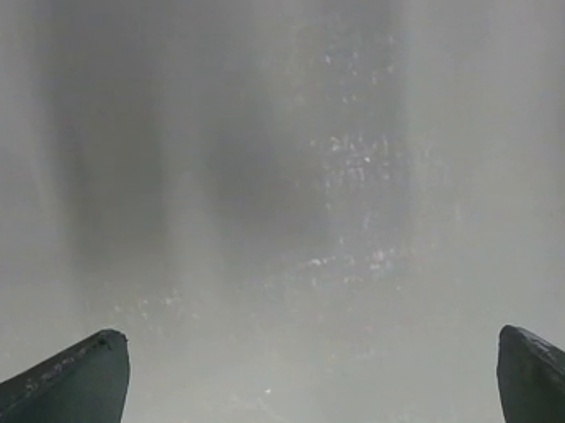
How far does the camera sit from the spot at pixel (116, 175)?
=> Relative to the camera, the spot at pixel (116, 175) sits at a depth of 0.166 metres.
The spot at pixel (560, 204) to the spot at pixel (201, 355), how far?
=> Straight-line distance, the spot at pixel (560, 204) to the spot at pixel (201, 355): 0.128 metres.
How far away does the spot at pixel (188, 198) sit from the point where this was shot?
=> The camera depth at the spot at pixel (188, 198) is 0.174 metres.
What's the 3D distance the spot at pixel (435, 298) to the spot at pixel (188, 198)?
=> The distance of the spot at pixel (435, 298) from the spot at pixel (188, 198) is about 0.090 metres.
